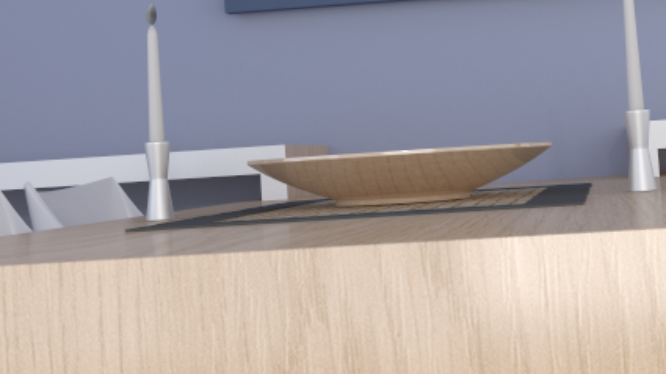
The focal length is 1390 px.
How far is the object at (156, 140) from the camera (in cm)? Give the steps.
Opposite edges: (154, 5), (159, 221)
Real size ≈ 34.6 cm
Apparent size = √((159 - 154)² + (221 - 5)²) = 216 px
Depth = focal length · real size / apparent size = 1390 · 34.6 / 216 = 222.7 cm
